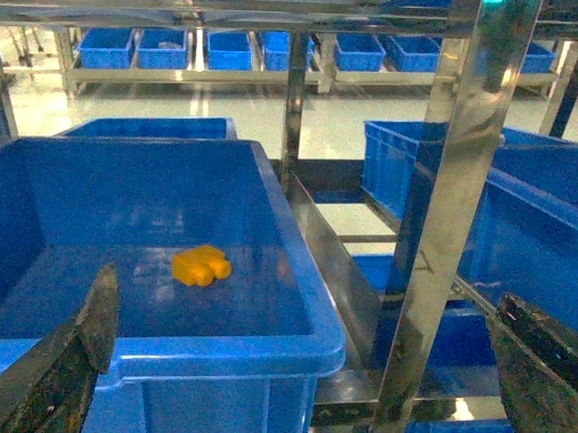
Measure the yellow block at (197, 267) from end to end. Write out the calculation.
Actual span ≈ 7.5 cm
Edges: (172, 275), (226, 259)
Span in pixels = √((226 - 172)² + (275 - 259)²) = 56 px
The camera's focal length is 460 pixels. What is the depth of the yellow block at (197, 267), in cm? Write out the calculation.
Distance = focal length · actual span / span in pixels = 460 · 7.5 / 56 = 61.6 cm
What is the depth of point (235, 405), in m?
0.251
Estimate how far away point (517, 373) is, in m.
0.093
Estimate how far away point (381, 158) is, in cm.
101.9
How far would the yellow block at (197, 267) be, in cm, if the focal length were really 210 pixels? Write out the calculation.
Distance = focal length · actual span / span in pixels = 210 · 7.5 / 56 = 28.1 cm
